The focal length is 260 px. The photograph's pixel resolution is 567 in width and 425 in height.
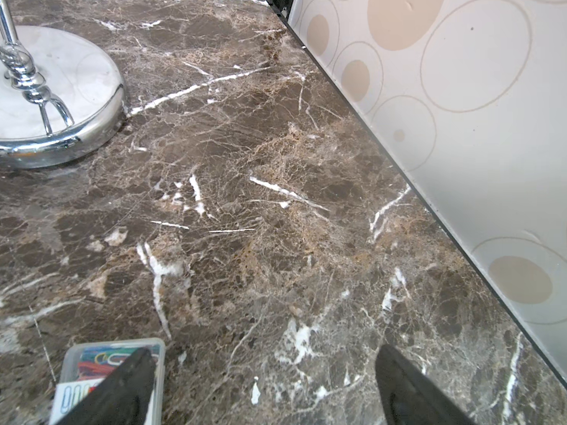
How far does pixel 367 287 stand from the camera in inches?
9.41

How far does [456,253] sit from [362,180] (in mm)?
123

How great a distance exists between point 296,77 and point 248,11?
0.143 metres

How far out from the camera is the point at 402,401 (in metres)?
0.080

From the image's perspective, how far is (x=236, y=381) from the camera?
0.174 metres

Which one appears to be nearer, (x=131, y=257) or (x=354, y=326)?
(x=131, y=257)

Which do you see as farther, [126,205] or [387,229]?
[387,229]

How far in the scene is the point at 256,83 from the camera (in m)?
0.320

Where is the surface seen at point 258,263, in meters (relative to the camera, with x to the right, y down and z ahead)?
(-0.022, 0.040, 0.216)

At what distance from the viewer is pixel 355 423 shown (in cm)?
18.6

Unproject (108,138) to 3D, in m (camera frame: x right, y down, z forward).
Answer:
(-0.158, -0.063, 0.221)

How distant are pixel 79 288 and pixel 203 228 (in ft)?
0.308

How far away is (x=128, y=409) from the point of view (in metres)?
0.077

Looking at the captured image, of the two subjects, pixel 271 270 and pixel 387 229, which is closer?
pixel 271 270

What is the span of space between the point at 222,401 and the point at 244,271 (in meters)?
0.083

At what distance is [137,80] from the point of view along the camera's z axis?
10.45 inches

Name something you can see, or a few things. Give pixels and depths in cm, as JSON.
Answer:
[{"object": "table", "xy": [258, 185], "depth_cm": 25.2}]

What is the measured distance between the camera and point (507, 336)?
0.262 m
